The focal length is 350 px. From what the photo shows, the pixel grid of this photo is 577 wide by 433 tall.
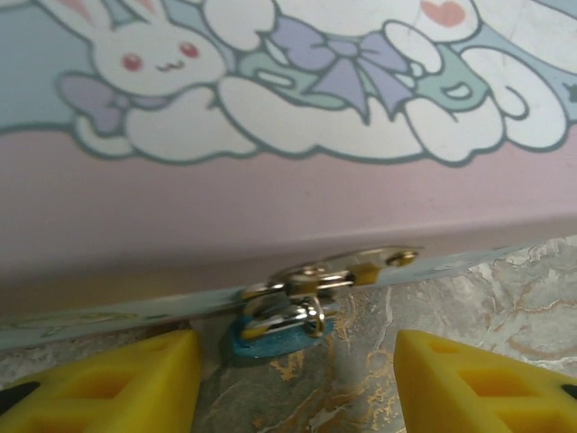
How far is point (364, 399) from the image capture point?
0.11 meters

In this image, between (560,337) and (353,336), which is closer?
(353,336)

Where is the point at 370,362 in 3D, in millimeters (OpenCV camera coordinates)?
(27, 46, 112)

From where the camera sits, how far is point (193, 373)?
0.09m

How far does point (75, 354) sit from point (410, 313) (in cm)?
10.3

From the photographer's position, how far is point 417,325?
0.12 meters

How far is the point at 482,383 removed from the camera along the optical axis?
0.07m

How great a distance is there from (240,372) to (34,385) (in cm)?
5.0

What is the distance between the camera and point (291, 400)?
10.0 cm

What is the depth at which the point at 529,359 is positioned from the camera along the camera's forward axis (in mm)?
131

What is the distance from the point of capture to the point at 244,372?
100 mm

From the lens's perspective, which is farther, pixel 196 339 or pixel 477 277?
pixel 477 277

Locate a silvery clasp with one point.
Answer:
(347, 269)

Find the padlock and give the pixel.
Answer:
(275, 336)

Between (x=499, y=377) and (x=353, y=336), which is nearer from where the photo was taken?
(x=499, y=377)

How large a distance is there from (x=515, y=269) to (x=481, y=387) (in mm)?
95

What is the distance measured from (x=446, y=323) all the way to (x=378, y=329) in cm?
2.9

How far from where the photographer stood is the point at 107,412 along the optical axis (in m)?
0.06

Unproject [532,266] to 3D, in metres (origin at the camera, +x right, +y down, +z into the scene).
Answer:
(0.106, 0.021, 0.150)
